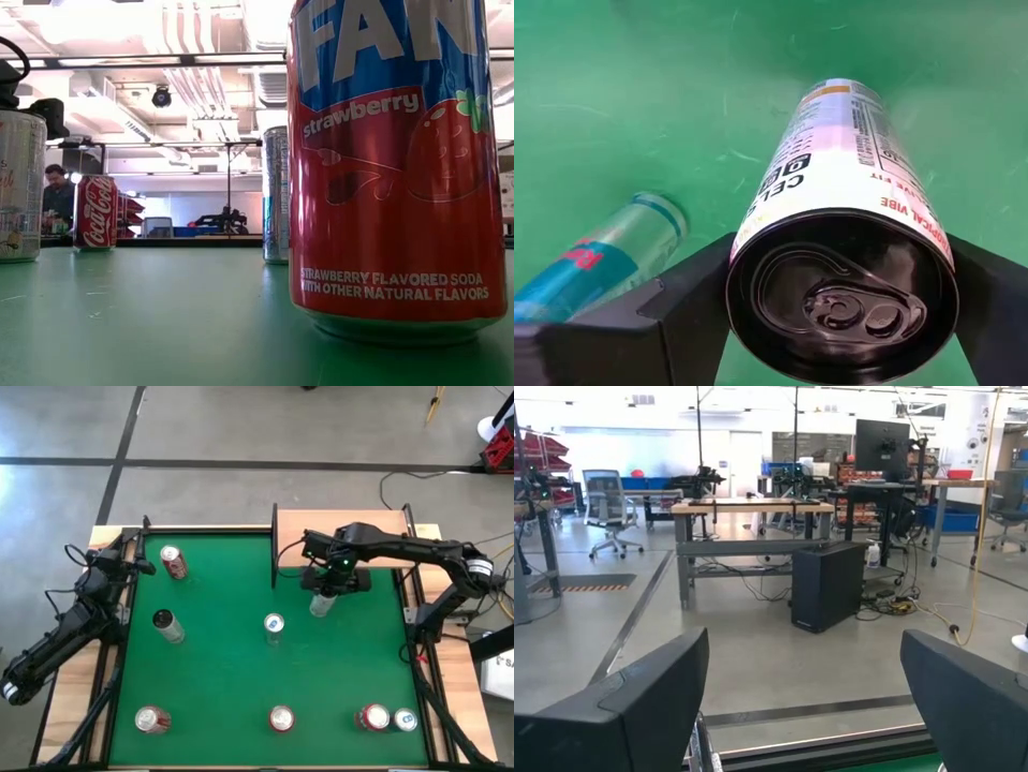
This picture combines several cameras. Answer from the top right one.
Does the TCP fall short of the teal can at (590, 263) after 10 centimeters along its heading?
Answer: No.
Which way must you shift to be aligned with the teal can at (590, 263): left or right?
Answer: Left.
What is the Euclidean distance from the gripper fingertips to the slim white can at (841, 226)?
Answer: 3.5 centimeters.
